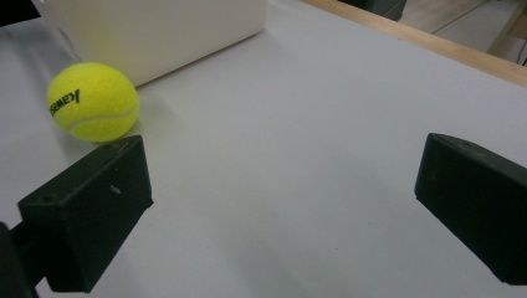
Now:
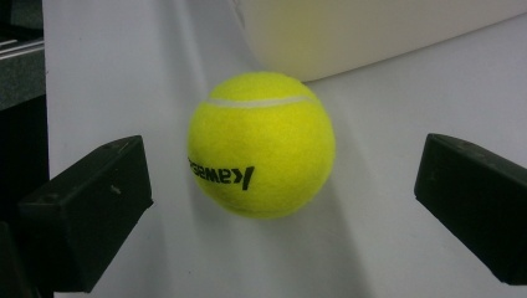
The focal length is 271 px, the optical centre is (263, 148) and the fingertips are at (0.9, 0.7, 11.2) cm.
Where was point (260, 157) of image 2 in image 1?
[81, 84]
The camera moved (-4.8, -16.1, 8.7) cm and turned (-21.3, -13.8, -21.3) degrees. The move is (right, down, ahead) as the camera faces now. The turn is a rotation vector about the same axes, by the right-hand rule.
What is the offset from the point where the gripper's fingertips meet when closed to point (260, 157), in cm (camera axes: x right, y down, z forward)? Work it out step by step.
In image 1: (81, 84)
Lens distortion: small
With the camera's turn undone = (81, 84) rotated by (21.3, 13.8, 21.3) degrees = (192, -81)
Parallax in y = -81 - 157 = -238 px
Pixels from centre = -81 - 148 = -229 px
Depth = (focal length * move down - pixels from centre * move ahead) / parallax = (271 * (-16.1) - (-229) * 8.7) / (-238) = (-4363.1 - (-1992.3)) / (-238) = -2370.8 / (-238) = 10.0 cm
Right of the camera = (x - centre x) * depth / focal length = (260 - 263) * 10.0 / 271 = -0.1 cm
Down from the camera = (y - centre y) * depth / focal length = (157 - 148) * 10.0 / 271 = 0.3 cm
From the fingertips = (right, down, depth) - fingertips = (-0.1, 0.3, 10.0) - (0.9, 0.7, 11.2) = (-1.0, -0.4, -1.2) cm
Would the fingertips close on that exact spot? yes
